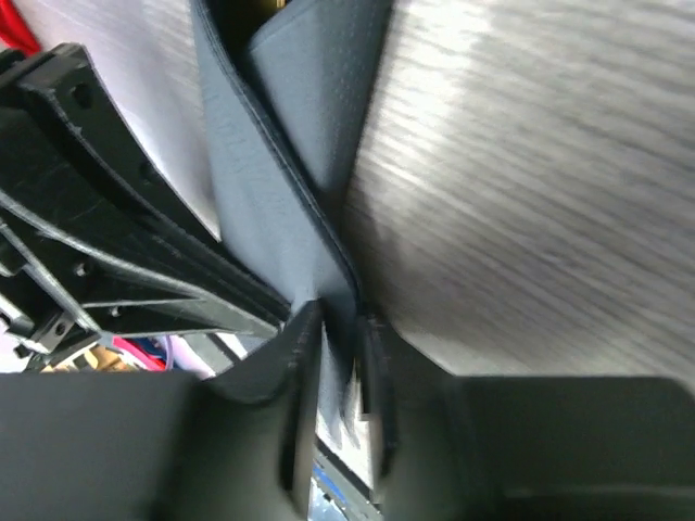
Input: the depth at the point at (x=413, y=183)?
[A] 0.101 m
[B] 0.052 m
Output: A
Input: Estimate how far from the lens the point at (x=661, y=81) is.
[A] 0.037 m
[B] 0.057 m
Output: B
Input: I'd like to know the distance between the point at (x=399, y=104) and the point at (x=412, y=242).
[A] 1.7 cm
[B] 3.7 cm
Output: B
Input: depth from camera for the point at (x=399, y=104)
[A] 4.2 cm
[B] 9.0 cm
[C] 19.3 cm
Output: B
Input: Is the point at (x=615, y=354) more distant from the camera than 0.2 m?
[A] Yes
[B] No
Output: B
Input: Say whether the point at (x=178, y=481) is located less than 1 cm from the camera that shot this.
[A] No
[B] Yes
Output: A
